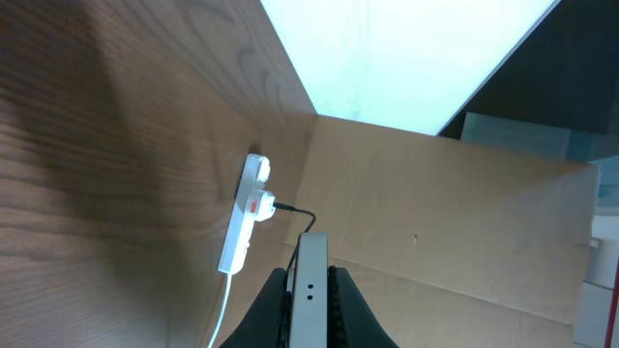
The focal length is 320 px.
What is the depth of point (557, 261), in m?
0.770
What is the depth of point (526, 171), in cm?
82.0
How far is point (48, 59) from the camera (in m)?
0.196
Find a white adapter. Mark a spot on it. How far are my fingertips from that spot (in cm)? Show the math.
Where the fingertips would meet: at (309, 285), depth ≈ 9.5 cm
White adapter: at (252, 209), depth ≈ 50.3 cm
Forward = object depth − fingertip depth = 50.3 − 9.5 = 40.8 cm
Right of the fingertips ≈ -9.4 cm
Down from the fingertips ≈ 2.2 cm
Total distance = √(forward² + right² + down²) = √(40.8² + (-9.4)² + 2.2²) = 41.9 cm
